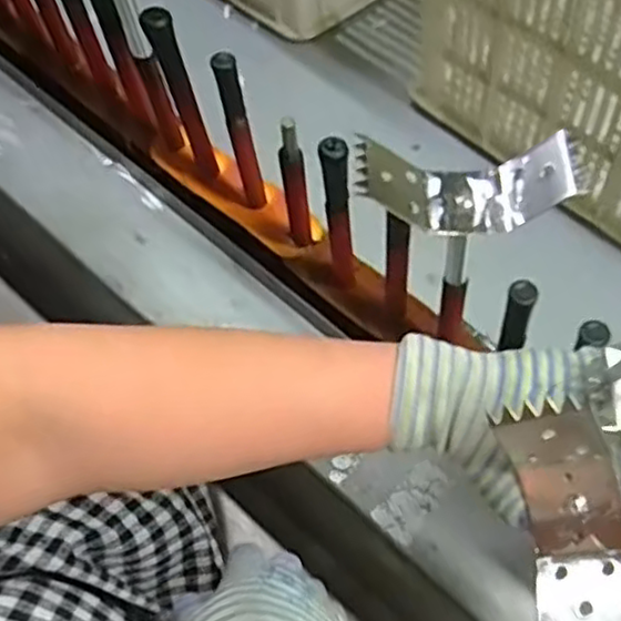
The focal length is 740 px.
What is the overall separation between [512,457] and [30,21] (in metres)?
0.66

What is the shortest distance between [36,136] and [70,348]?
18.03 inches

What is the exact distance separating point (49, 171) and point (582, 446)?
1.842ft

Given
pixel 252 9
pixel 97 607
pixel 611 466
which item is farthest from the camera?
pixel 252 9

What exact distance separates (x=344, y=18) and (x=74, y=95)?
0.27 meters

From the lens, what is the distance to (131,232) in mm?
670

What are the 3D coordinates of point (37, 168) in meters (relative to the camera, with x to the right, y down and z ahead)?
(-0.235, -0.119, 0.727)

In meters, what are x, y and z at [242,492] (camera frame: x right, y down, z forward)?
(-0.062, 0.173, 0.696)

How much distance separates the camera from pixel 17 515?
1.130 ft

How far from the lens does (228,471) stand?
374 millimetres

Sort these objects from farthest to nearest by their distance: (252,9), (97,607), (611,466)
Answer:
(252,9), (97,607), (611,466)

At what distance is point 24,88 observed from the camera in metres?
0.78

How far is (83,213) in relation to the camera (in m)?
0.69

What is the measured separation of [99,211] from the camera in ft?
2.25

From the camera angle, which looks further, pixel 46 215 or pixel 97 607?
pixel 46 215

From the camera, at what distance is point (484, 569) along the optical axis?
18.35 inches

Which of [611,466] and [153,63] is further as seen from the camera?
[153,63]

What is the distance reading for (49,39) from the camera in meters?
0.79

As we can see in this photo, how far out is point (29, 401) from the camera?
32.1 centimetres

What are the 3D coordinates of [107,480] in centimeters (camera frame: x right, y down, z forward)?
(-9.2, 8.0, 35.3)

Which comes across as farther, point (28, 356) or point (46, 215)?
point (46, 215)

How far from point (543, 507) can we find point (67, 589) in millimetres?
339

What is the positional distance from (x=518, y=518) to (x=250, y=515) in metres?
0.40
